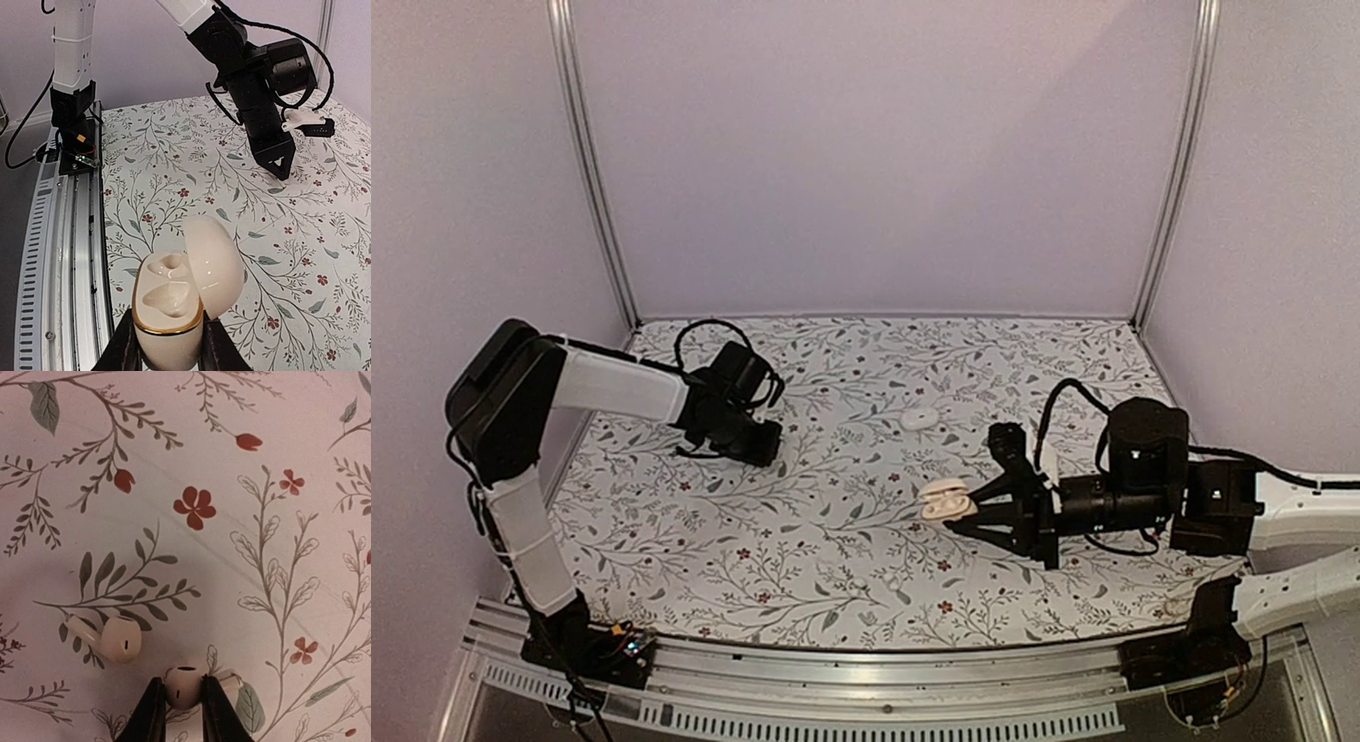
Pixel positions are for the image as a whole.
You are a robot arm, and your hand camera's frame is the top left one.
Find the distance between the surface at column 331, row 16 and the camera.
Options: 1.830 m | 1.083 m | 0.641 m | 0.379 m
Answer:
0.641 m
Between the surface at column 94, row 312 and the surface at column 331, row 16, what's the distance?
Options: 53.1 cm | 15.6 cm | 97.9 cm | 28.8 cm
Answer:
97.9 cm
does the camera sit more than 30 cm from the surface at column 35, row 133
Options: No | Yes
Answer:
Yes
